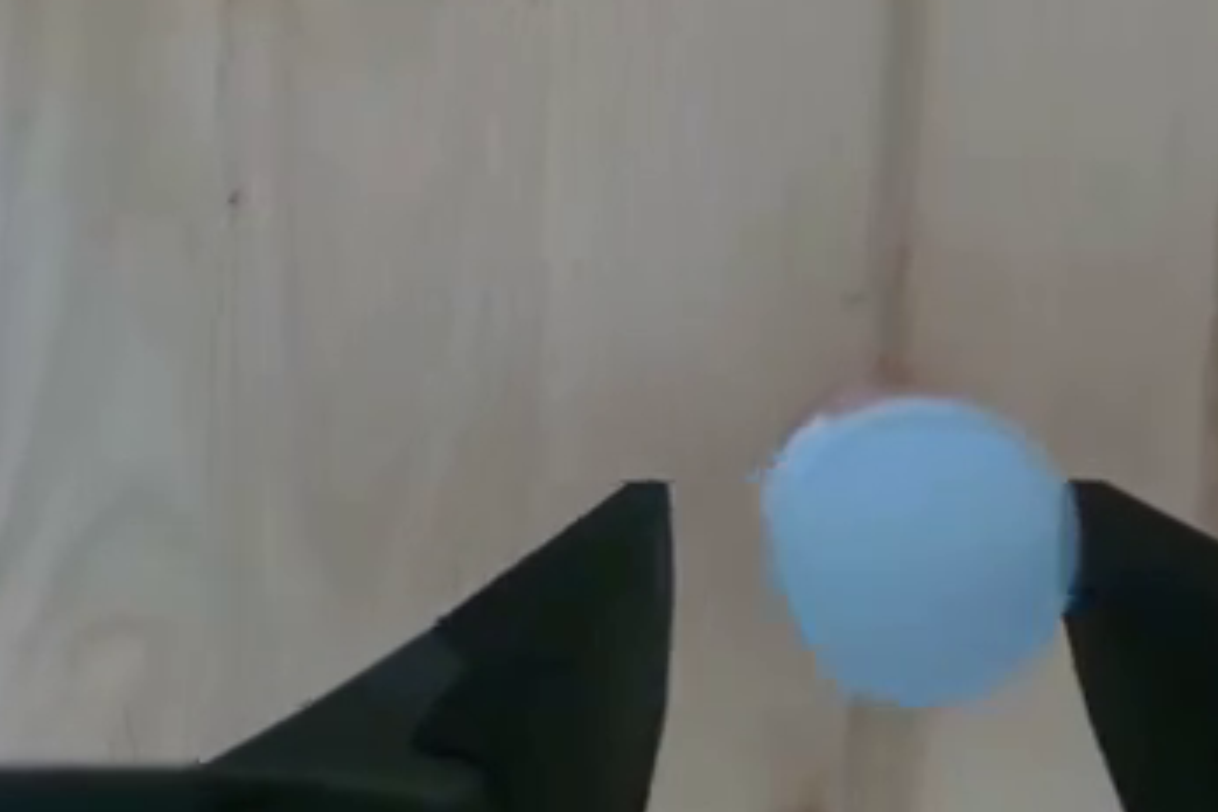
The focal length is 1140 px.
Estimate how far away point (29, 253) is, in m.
0.162
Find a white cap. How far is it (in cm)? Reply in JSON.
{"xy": [911, 491], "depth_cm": 9.7}
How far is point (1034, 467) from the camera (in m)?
0.097
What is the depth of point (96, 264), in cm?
16.2
